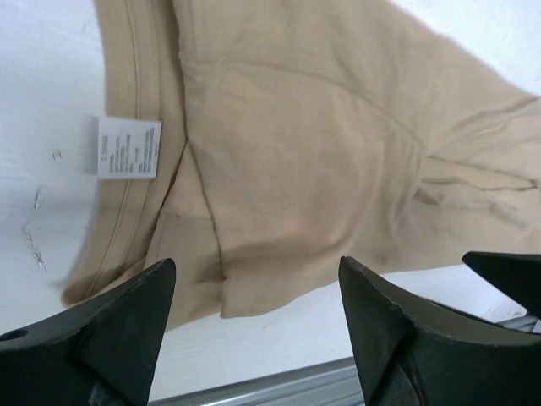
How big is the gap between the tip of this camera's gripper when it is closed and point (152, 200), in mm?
76

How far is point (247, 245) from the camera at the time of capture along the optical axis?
231 millimetres

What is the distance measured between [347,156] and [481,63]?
180 millimetres

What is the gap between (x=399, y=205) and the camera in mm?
315

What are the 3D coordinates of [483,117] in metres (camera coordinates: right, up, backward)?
(0.219, 0.094, -0.345)

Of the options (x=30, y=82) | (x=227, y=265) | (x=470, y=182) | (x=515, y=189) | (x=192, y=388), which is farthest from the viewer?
(x=515, y=189)

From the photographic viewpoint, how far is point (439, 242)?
38.1 cm

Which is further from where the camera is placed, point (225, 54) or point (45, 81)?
point (225, 54)

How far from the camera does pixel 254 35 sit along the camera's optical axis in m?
0.19

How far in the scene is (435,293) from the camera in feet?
1.39

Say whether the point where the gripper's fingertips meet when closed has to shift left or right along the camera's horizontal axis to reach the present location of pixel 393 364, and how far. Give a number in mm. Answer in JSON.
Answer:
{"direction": "right", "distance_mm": 39}

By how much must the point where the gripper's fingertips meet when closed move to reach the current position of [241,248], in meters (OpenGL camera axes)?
(-0.016, -0.005, -0.080)

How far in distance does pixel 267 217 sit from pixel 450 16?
22.8cm

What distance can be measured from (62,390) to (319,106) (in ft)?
0.68

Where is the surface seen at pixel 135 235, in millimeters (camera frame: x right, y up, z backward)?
(-80, -17, -187)

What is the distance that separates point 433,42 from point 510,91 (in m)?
0.16

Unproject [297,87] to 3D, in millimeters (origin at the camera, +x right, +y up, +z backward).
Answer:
(14, 76, -213)

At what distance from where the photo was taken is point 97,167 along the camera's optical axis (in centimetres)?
16.8

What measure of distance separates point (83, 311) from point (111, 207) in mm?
100

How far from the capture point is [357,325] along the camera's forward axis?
119mm

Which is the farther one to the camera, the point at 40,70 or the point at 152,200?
the point at 152,200

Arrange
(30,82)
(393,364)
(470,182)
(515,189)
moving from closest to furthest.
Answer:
1. (393,364)
2. (30,82)
3. (470,182)
4. (515,189)

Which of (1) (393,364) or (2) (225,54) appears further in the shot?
(2) (225,54)

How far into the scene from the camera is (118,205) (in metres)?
0.18

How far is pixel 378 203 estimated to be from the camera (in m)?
0.30

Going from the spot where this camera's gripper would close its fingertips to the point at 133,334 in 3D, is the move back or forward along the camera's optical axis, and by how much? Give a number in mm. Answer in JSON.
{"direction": "back", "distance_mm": 47}
